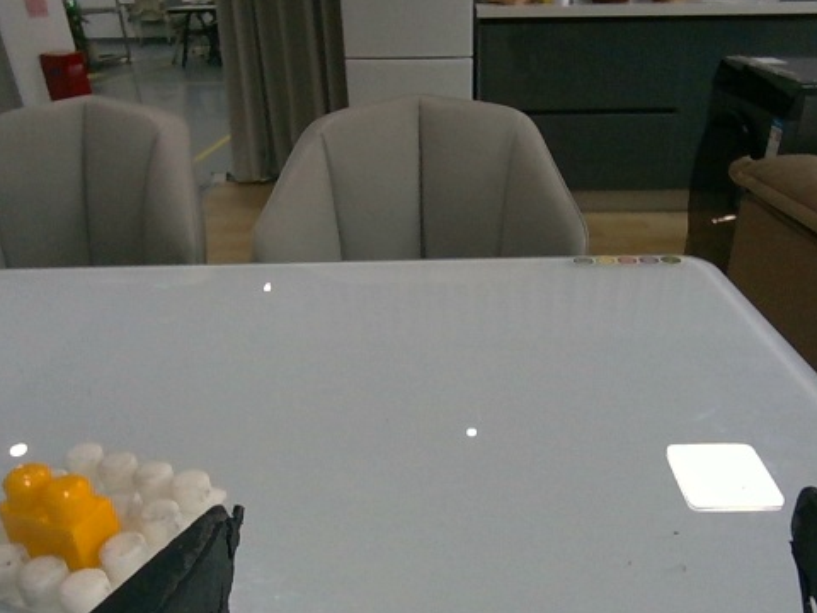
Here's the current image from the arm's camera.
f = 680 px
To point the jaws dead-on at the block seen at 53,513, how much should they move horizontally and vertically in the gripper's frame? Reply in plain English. To line the gripper up with the block seen at 53,513 in its own frame, it should move 23.0 centimeters left and 20.7 centimeters down.
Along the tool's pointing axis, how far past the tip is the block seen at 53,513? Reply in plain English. For the fingertips to be even with the block seen at 53,513, the arm must advance 22.0 centimeters.
